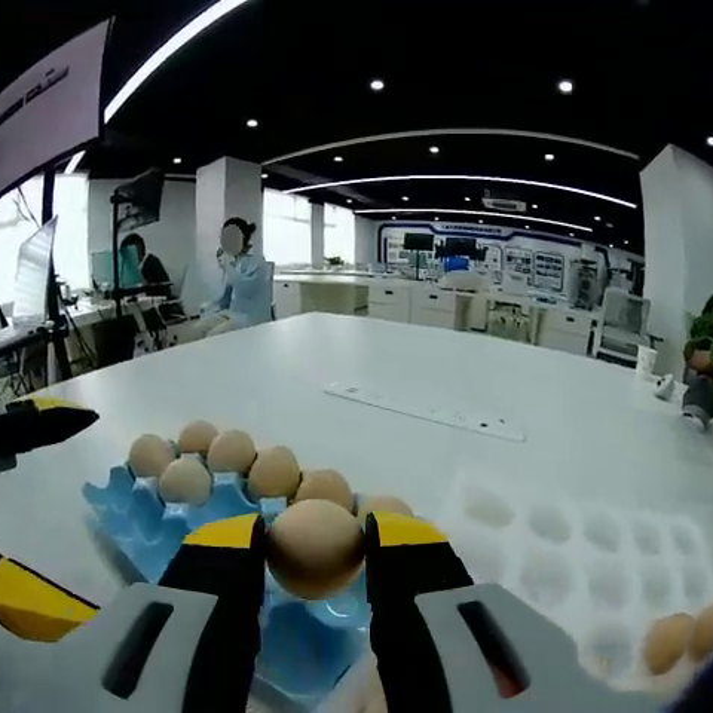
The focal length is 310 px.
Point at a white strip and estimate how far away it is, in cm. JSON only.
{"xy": [427, 177], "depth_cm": 427.9}
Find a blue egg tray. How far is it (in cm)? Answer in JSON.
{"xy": [150, 531], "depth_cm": 18.1}
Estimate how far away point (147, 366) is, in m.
0.598
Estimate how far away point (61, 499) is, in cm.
21.2
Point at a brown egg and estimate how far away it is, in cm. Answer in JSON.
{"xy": [275, 471], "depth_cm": 22.0}
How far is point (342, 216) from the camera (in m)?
6.112
